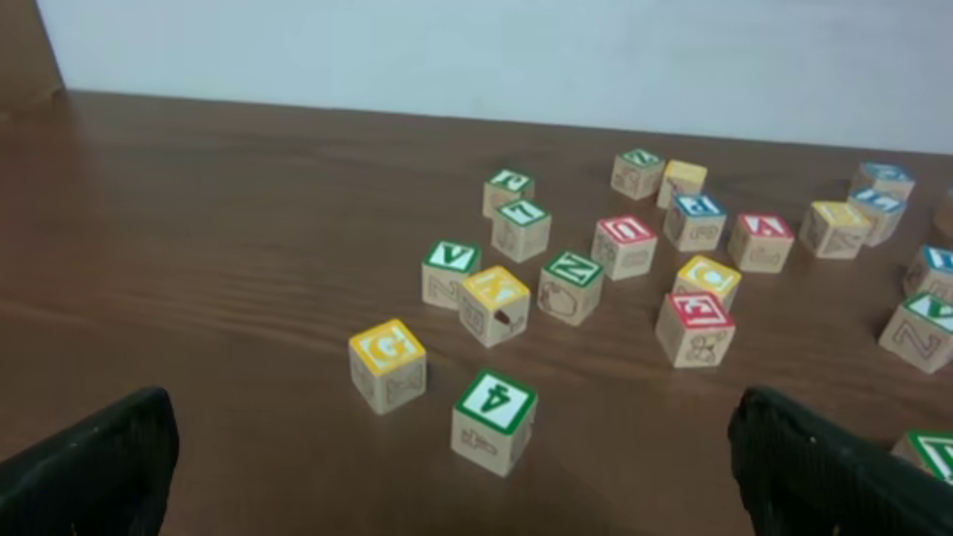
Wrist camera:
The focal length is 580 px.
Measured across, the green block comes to 1.5 inches.
